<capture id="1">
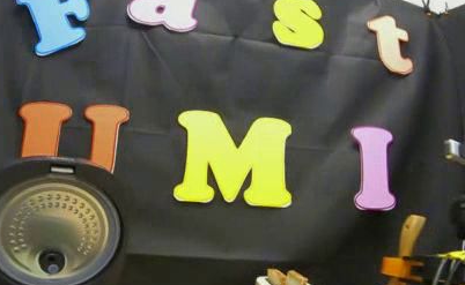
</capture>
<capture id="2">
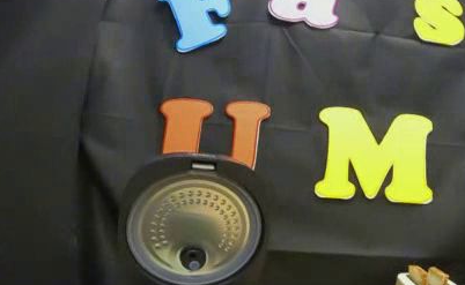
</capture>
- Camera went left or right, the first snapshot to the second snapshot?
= left
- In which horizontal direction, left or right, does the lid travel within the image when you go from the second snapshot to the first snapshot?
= left
